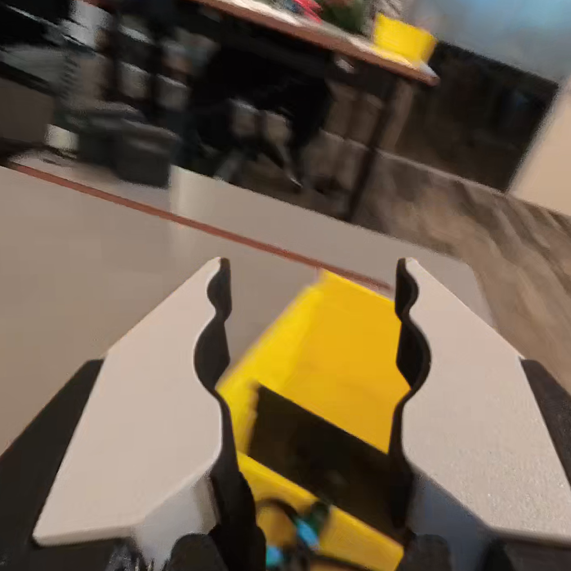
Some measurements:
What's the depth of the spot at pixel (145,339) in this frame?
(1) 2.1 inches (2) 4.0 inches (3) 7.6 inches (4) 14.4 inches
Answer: 2
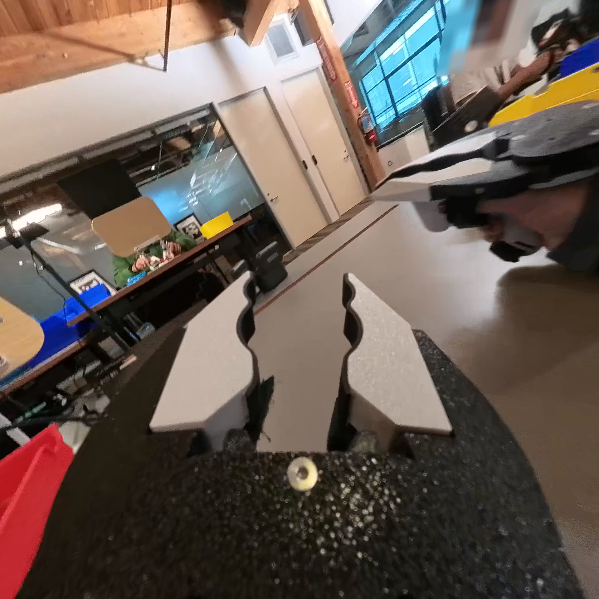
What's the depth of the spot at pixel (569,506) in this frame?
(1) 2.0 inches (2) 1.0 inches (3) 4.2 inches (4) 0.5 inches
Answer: 3
